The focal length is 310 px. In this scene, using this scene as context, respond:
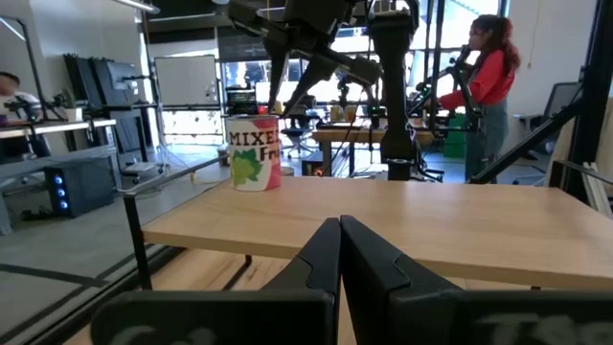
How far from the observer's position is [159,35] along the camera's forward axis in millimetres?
4618

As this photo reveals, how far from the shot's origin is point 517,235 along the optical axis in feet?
0.864

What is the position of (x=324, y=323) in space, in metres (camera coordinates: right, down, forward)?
(0.002, 0.017, 0.036)

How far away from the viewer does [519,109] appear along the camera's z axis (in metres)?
3.637

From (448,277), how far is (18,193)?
157.53 inches

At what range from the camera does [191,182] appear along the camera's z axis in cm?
369.6

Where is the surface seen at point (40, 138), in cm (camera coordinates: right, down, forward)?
(-253.7, -35.1, 289.1)

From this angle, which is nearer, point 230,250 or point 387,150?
point 230,250

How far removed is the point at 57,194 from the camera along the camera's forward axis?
2782mm

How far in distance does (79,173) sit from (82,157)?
7.24 inches

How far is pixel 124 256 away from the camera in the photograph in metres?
2.136

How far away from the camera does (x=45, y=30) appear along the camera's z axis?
349.4 centimetres

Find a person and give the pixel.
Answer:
(484, 86)

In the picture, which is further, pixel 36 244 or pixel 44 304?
pixel 36 244

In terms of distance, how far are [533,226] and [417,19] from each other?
16.77 inches

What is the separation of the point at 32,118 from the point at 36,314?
2399 millimetres

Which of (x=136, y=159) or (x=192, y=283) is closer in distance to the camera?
(x=192, y=283)

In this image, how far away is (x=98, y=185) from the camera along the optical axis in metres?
3.057
